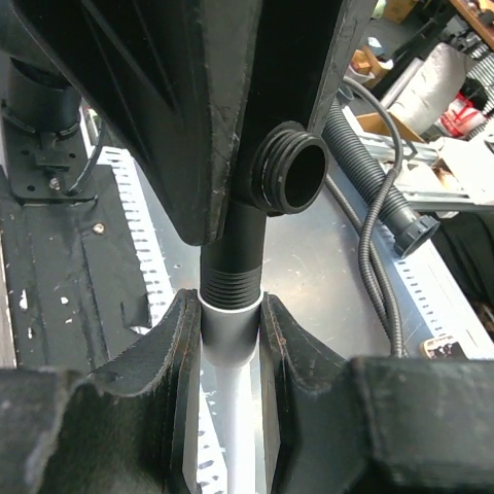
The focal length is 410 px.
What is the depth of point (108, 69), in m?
0.103
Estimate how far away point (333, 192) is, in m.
0.557
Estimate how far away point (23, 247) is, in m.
0.318
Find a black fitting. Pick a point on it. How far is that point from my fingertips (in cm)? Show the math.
Where the fingertips would meet: pixel (230, 298), depth ≈ 14.9 cm
Black fitting: pixel (274, 190), depth ≈ 9.5 cm
Forward = object depth − fingertip depth = 9.5 − 14.9 = -5.4 cm
Right of the fingertips ≈ 1.1 cm
Down from the fingertips ≈ -3.2 cm
Distance = √(forward² + right² + down²) = √((-5.4)² + 1.1² + (-3.2)²) = 6.4 cm
